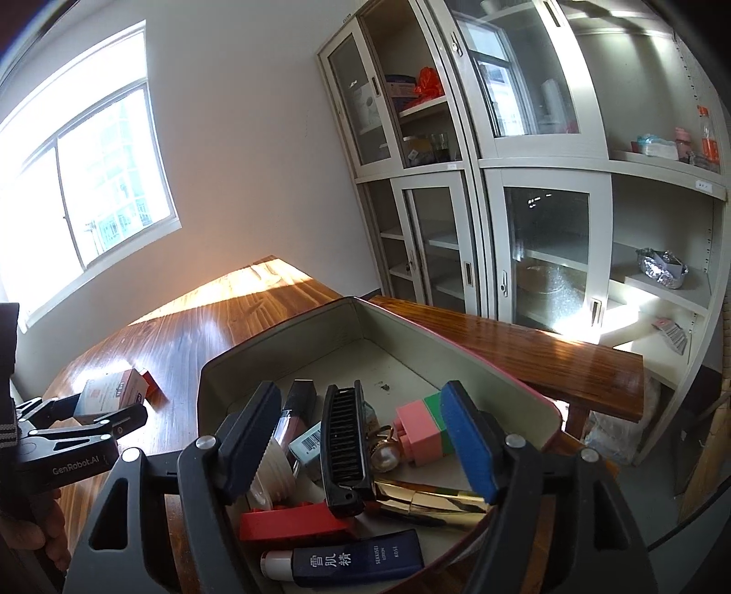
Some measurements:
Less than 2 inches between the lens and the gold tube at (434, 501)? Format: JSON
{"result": false}
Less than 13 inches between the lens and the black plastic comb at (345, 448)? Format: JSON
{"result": true}
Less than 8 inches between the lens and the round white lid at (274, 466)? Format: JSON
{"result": true}
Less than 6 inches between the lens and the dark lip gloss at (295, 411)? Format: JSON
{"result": false}
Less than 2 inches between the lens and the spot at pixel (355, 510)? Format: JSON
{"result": false}
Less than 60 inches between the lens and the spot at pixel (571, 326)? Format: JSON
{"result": true}
